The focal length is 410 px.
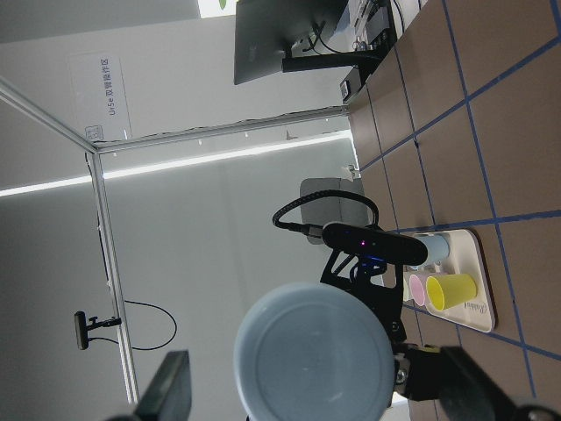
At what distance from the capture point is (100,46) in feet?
8.675

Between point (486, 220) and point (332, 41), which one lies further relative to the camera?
point (332, 41)

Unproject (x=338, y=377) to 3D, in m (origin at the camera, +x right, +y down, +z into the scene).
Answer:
(0.025, 0.073, 0.177)

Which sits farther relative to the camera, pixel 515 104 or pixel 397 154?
pixel 397 154

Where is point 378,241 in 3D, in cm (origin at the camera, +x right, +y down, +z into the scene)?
(8.1, 2.6, 34.6)

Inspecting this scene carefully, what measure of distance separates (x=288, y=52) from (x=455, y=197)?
707 millimetres

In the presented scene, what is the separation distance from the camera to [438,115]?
90.7 centimetres

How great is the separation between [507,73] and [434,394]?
0.631m

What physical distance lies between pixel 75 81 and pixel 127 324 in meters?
1.897

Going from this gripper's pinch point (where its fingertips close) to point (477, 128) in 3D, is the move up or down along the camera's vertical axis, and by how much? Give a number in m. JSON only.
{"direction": "up", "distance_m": 0.215}

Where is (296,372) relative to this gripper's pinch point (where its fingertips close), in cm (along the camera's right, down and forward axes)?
(-0.6, 1.2, 1.7)

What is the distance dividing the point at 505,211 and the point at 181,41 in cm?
247.8

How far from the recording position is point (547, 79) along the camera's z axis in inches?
23.43

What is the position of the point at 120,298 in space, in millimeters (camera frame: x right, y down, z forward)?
(-546, 297, 1376)

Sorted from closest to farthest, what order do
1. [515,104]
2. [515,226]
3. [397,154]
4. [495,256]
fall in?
[515,104]
[515,226]
[495,256]
[397,154]

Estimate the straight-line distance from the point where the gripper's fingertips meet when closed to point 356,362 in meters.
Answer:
0.029

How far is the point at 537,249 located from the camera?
0.677m

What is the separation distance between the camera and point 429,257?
956 mm

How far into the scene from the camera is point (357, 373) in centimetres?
17.7

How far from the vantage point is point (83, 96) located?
2.615 metres

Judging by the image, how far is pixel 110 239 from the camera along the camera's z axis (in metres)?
1.387

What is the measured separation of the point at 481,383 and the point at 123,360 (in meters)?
1.473

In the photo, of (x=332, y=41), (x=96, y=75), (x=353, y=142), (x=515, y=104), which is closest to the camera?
(x=515, y=104)

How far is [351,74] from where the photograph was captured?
4.651ft

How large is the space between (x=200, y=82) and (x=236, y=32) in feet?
5.447

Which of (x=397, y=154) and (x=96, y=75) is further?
(x=96, y=75)

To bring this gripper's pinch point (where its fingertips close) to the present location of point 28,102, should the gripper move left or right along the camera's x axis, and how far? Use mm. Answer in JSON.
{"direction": "left", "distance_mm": 608}
